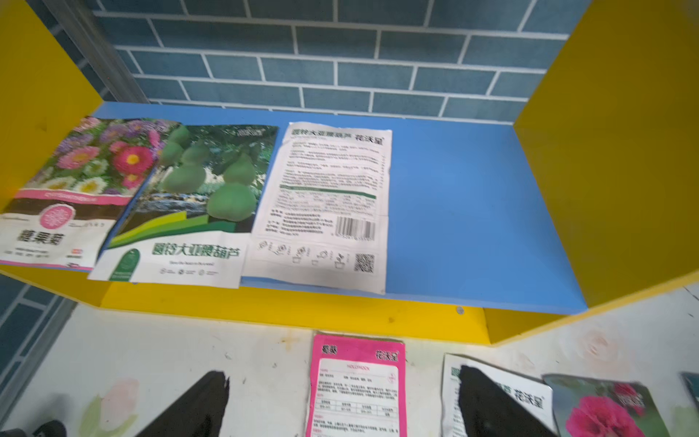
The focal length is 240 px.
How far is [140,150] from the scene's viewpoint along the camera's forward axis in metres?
0.256

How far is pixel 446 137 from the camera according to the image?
0.266 meters

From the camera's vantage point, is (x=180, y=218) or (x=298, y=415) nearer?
(x=180, y=218)

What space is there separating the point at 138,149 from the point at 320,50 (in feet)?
0.916

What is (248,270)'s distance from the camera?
0.188 meters

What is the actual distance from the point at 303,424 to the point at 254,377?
0.072m

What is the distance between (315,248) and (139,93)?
50.0cm

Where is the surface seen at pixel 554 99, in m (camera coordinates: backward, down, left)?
(-0.219, -0.113, -0.191)

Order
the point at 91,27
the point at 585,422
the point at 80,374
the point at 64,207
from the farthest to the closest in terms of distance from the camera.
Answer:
1. the point at 91,27
2. the point at 80,374
3. the point at 585,422
4. the point at 64,207

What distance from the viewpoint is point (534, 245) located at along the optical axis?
20.2 centimetres

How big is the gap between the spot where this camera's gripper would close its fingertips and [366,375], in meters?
0.209

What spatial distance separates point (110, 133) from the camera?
0.271 meters

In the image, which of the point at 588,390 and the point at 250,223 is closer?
the point at 250,223

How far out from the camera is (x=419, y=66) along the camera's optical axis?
375 millimetres

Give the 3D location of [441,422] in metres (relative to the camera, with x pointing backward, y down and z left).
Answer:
(-0.258, 0.186, -0.106)

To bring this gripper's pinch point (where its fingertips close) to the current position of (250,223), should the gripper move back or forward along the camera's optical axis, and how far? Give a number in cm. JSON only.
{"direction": "forward", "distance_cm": 11.2}

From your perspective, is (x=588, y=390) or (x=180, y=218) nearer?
(x=180, y=218)

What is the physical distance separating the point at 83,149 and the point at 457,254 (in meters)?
0.384

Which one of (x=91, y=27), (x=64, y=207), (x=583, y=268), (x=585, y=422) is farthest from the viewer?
(x=91, y=27)

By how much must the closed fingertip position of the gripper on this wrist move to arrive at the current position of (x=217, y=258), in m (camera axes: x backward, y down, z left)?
(-0.096, -0.033, 0.097)

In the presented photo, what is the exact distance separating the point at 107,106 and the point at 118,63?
0.192 m

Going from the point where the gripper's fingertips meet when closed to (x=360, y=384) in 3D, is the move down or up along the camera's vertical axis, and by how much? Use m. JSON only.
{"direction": "down", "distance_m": 0.107}

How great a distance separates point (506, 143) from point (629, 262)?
15.3 centimetres

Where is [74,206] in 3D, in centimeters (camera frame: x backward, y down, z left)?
(-22.1, -2.4, 24.1)

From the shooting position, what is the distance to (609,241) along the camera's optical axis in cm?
16.4

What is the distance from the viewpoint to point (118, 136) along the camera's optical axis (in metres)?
0.267

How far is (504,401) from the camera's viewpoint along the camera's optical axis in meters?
0.070
